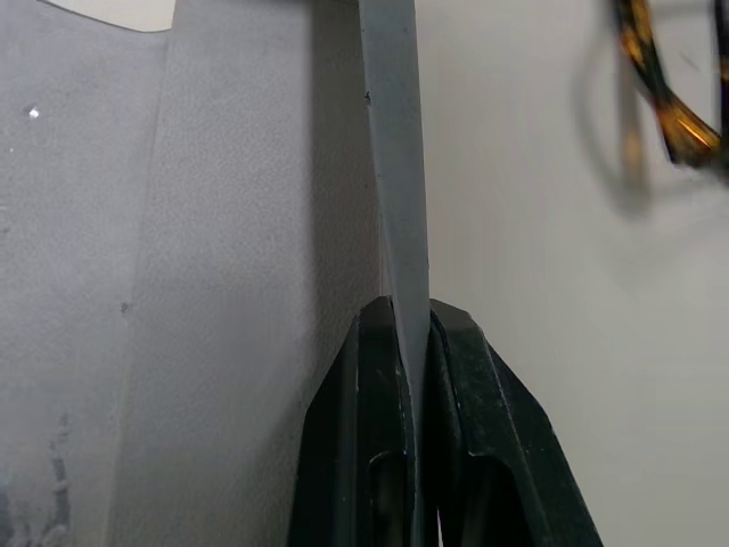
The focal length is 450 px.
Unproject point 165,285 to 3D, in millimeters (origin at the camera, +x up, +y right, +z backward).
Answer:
(-2, -45, -101)

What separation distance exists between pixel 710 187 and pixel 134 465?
0.155m

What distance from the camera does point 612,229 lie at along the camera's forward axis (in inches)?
4.79

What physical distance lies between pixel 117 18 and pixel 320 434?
0.136m

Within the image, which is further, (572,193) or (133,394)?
(572,193)

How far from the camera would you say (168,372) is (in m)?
0.094

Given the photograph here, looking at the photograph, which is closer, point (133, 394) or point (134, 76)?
point (133, 394)

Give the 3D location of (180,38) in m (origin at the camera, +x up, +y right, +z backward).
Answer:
(0.066, -0.051, -0.123)

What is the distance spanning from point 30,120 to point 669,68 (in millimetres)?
177

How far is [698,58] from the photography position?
0.414 feet

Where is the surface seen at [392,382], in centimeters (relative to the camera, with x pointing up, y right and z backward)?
(-1.6, 0.4, -6.6)

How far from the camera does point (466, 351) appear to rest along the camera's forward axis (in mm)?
69

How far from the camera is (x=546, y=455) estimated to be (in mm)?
59

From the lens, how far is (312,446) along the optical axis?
0.200 ft

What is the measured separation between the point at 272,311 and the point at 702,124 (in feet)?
0.413

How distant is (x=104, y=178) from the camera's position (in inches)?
4.40

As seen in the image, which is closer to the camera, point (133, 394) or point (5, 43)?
point (133, 394)

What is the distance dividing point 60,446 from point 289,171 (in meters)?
0.076

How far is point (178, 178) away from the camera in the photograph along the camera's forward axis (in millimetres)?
112

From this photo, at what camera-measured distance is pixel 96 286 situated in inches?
3.98

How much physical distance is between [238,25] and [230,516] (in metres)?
0.121
